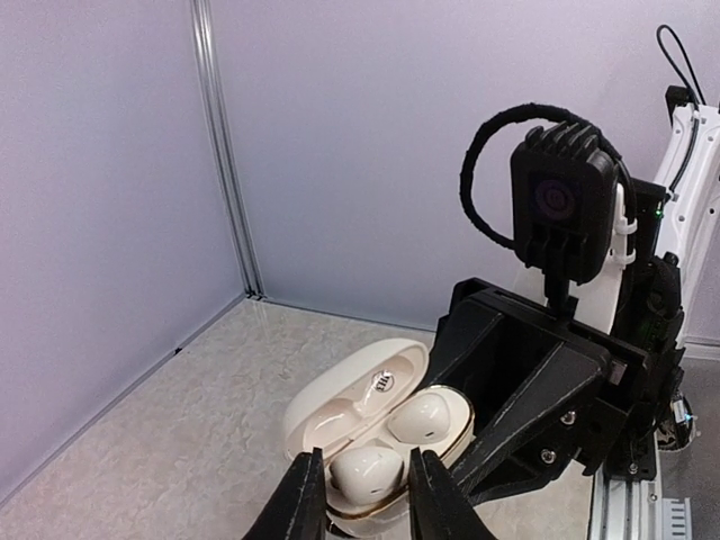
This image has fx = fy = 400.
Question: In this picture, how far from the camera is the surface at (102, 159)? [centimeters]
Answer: About 54.3 cm.

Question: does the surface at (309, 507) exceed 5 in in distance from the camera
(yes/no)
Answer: No.

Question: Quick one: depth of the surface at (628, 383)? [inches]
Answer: About 5.1 in.

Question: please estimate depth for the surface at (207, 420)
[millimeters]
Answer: About 532 mm.

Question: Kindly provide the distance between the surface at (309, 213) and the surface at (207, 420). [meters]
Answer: About 0.427 m.

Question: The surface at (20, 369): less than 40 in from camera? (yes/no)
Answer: Yes.

